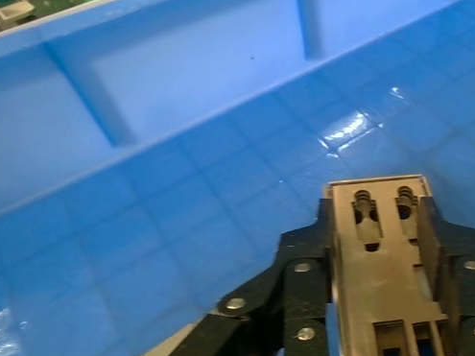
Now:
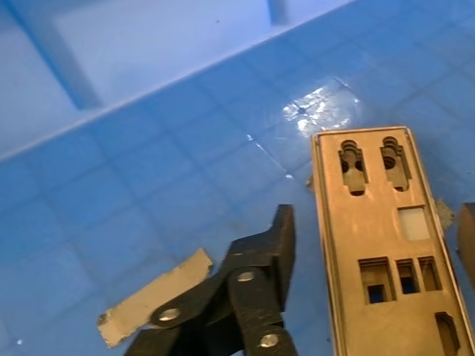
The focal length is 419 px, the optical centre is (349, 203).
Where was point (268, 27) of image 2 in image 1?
[302, 61]
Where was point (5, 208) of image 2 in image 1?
[38, 247]
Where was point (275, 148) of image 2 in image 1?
[306, 190]
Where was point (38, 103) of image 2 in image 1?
[75, 142]
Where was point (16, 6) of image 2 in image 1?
[58, 52]
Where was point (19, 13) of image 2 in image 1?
[60, 59]
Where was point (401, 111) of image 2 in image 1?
[436, 155]
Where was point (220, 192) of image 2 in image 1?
[248, 237]
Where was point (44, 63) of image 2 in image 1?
[81, 105]
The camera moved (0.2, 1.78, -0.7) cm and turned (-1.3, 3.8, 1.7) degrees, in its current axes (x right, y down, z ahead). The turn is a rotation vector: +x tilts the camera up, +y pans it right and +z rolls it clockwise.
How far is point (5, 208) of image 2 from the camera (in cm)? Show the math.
Same point in image 1: (38, 247)
Lens distortion: too large to triangulate
Depth by eye ≈ 18.4 cm
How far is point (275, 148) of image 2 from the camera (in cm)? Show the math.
Same point in image 1: (306, 190)
Lens distortion: small
Without the rotation = (306, 190) rotated by (1.3, -3.8, -1.7) degrees = (277, 182)
Shift in y = 182 − 148 = 34 px
Pixels from centre = 182 − 203 = -21 px
Depth = (focal length × move down − pixels from centre × move ahead) / shift = (419 × 1.78 − (-21) × (-0.7)) / 34 = (745.82 − 14.7) / 34 = 731.12 / 34 = 21.5 cm
